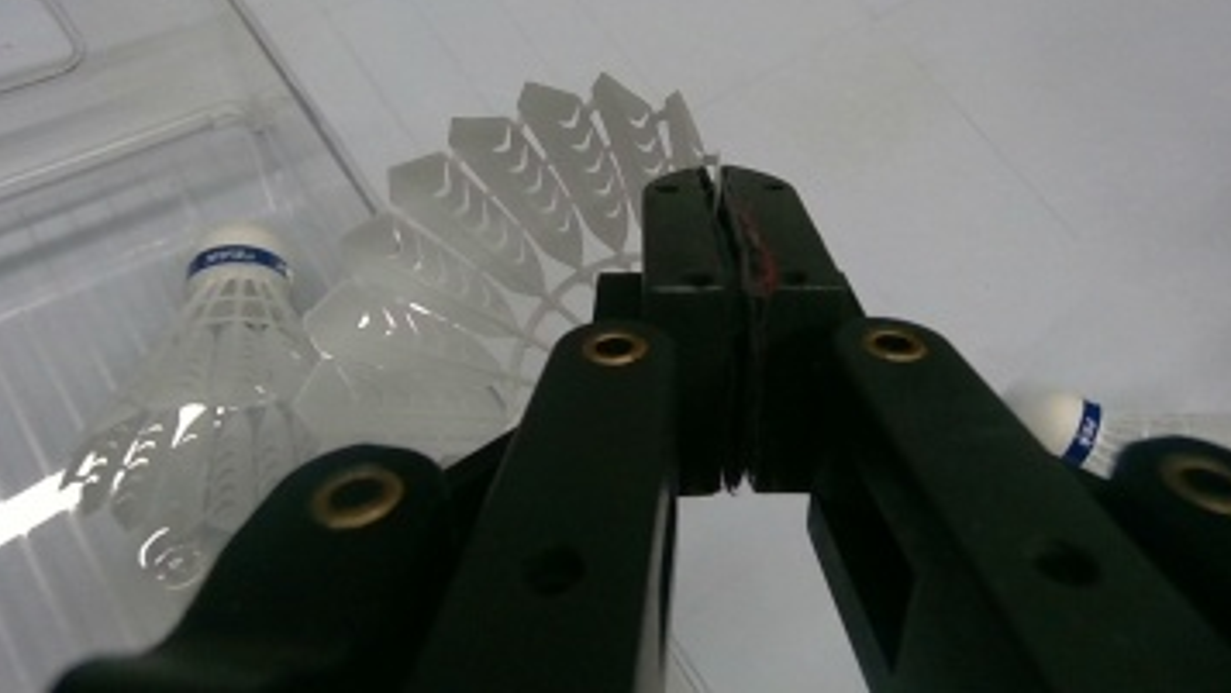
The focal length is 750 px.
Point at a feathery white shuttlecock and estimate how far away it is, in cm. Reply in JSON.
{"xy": [198, 443], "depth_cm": 19.0}
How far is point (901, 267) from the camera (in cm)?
28.6
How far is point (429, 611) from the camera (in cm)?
5.8
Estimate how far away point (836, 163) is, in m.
0.30
